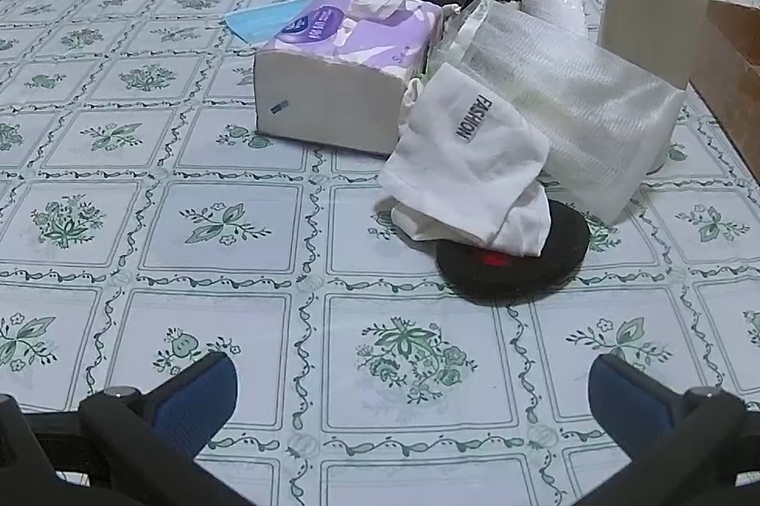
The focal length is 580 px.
**Question:** Someone behind the camera is looking at the purple tissue pack. Which way should they turn their head to see the white sock marked FASHION, left or right?
**Answer:** Right.

**Question:** Scanning the image like a line of Arabic text, which would you come to first, the white sock marked FASHION or the blue face mask?
**Answer:** The white sock marked FASHION.

**Question:** To drag a selection box from the center of the white sock marked FASHION to the center of the purple tissue pack in top-origin pixel coordinates, would the y displacement be negative or positive?
**Answer:** Negative.

**Question:** Suppose a radar at the camera lens pinged once. Would the echo off the blue face mask arrive after the echo off the white sock marked FASHION?
**Answer:** Yes.

